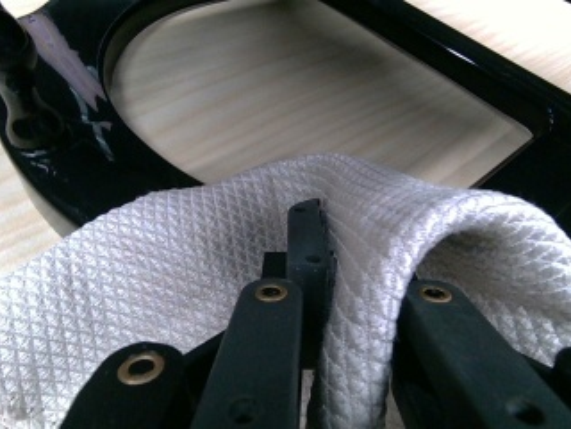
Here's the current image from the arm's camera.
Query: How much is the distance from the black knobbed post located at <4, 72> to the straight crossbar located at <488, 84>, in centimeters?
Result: 21.3 centimeters
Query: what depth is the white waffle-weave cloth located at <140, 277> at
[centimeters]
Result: 10.0 centimeters
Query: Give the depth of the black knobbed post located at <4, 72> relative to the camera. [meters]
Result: 0.098 meters
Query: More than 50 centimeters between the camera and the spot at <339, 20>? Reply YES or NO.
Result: NO
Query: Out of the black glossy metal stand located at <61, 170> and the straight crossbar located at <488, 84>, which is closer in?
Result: the black glossy metal stand
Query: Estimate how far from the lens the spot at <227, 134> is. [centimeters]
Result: 16.7 centimeters
